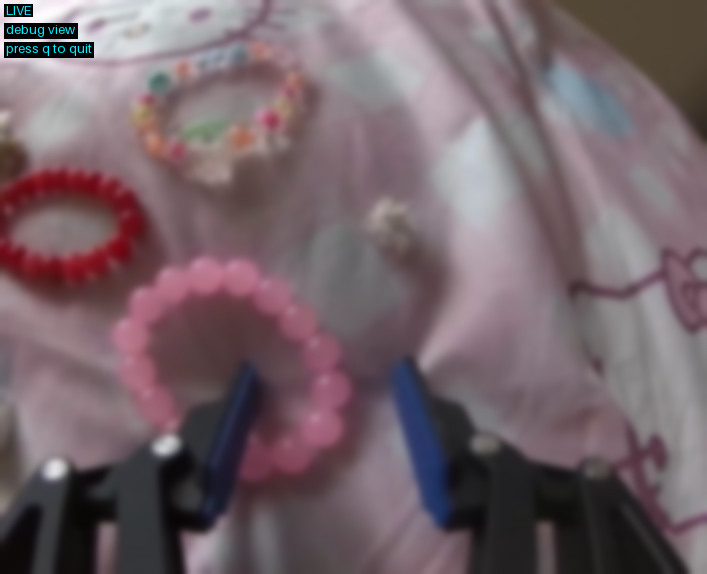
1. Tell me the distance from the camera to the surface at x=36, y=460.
8.3cm
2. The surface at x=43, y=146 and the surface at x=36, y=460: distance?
13.6cm
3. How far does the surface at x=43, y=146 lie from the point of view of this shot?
12.8cm
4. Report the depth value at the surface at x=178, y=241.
12.2cm
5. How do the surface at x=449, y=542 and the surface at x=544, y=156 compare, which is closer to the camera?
the surface at x=449, y=542
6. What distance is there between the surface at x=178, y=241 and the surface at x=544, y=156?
16.7cm
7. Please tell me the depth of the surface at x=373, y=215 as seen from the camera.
13.3cm
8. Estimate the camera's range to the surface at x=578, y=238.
15.3cm
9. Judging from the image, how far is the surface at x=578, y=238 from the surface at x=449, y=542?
13.3cm
